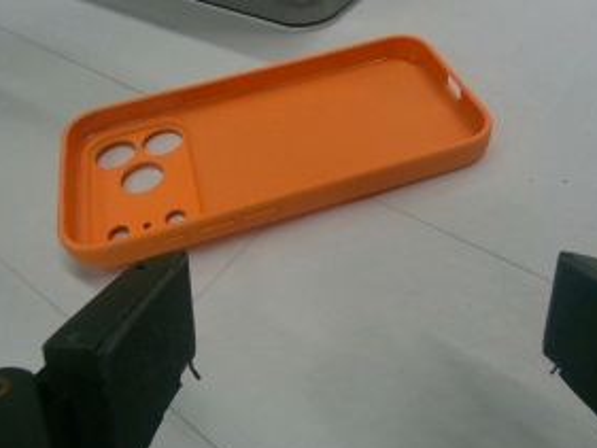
The overall length of the orange case at [319, 130] works out to 0.156 m.
Relative to the camera, the orange case at [319, 130] sits at a depth of 0.182 m.
